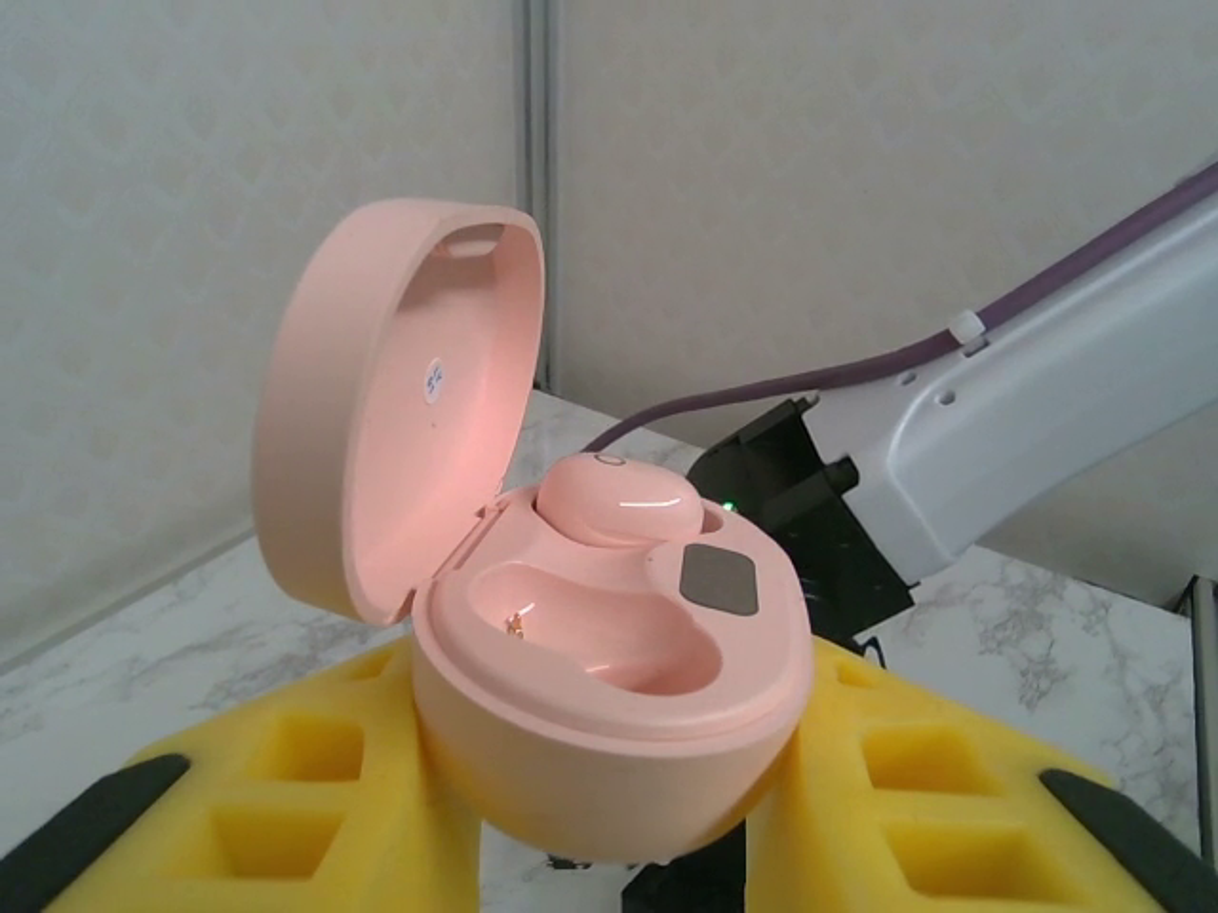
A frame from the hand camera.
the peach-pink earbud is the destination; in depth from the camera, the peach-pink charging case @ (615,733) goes farther
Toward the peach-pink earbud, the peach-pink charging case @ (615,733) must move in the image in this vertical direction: up.
